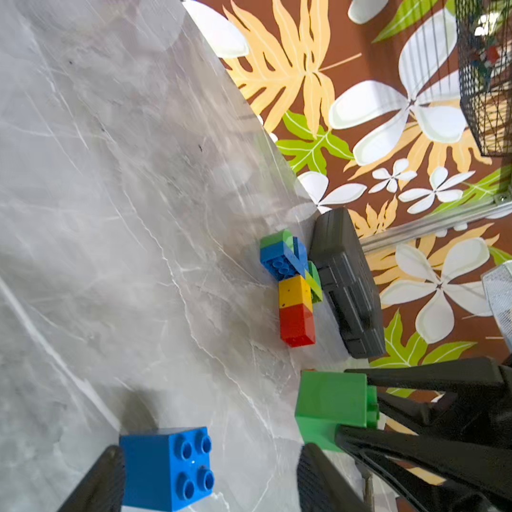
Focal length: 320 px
The forward distance from the fingertips along the gripper's axis to the yellow brick at column 294, row 286 is 0.299 m.
The remaining forward travel before the fingers are even with the green brick at column 338, row 399 is 0.073 m.
Ignoring sideways offset, the blue brick at column 167, row 457 is ahead of the fingertips along the gripper's axis by 0.041 m.
